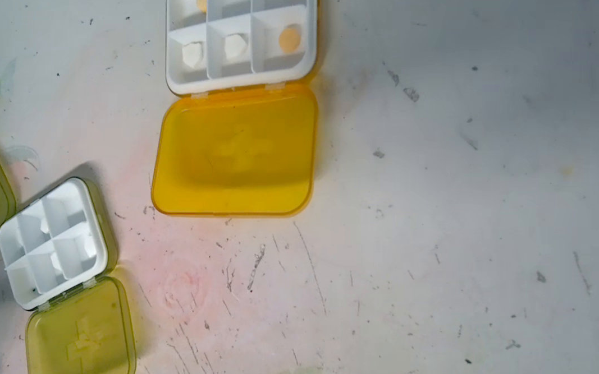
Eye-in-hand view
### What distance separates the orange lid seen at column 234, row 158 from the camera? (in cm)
22.8

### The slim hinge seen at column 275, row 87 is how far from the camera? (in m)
0.222

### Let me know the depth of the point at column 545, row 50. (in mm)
204

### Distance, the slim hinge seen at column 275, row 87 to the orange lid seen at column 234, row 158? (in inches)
1.8

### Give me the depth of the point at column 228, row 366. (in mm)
226

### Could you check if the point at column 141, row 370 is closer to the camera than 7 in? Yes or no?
No.

